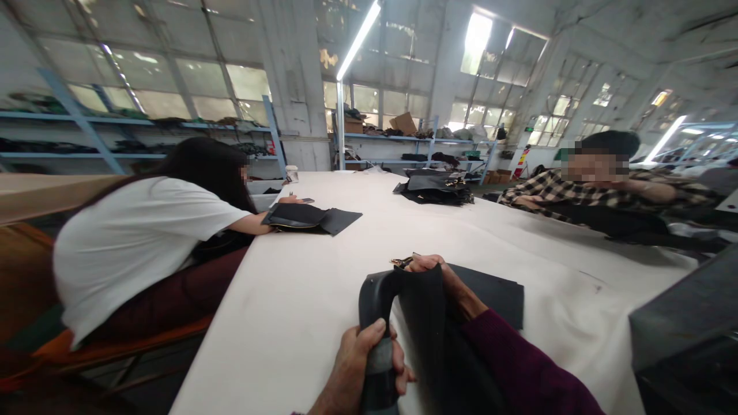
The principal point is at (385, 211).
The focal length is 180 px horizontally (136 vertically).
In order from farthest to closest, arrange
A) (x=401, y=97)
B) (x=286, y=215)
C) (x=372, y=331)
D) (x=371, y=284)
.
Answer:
(x=401, y=97) > (x=286, y=215) > (x=371, y=284) > (x=372, y=331)

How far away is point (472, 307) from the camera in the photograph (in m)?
0.280

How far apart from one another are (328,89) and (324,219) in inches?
154.20

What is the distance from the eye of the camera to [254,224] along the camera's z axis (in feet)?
1.983

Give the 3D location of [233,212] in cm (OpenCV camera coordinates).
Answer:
(-48.8, 0.5, 57.4)

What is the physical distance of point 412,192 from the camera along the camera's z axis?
120.4 centimetres

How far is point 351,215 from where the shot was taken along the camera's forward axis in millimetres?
801

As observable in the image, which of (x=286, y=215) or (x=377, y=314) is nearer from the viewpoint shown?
(x=377, y=314)

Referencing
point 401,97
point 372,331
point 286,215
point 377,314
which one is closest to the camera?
point 372,331

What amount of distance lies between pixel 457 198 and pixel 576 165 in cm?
56.6

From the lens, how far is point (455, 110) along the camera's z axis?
4.200 meters

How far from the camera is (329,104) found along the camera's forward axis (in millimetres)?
3323

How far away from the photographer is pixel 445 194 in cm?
112.3

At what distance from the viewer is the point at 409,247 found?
1.802ft

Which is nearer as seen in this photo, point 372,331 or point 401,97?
point 372,331

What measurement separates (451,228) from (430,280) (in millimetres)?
444

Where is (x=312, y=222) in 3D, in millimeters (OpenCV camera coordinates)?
(-283, 56, 698)

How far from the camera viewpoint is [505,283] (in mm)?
403

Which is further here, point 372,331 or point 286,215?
point 286,215

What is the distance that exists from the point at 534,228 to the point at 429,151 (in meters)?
3.517

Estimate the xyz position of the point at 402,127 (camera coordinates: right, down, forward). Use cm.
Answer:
(31.8, -206.3, 330.7)

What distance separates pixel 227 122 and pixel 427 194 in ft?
12.093

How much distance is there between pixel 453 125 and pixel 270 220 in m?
4.811
